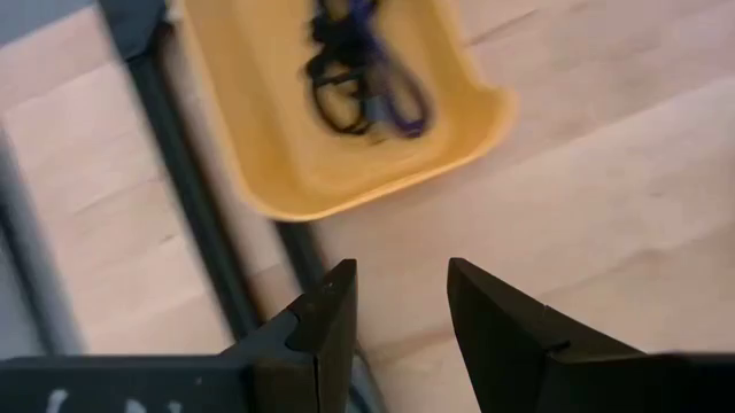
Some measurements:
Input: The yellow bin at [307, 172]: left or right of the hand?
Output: left
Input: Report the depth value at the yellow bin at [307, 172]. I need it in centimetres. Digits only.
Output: 26.3
